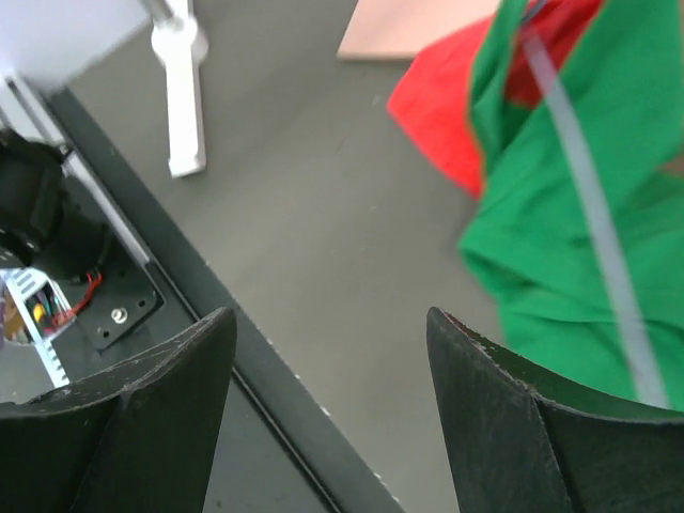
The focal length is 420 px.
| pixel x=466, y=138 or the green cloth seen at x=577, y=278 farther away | Pixel x=466, y=138. |
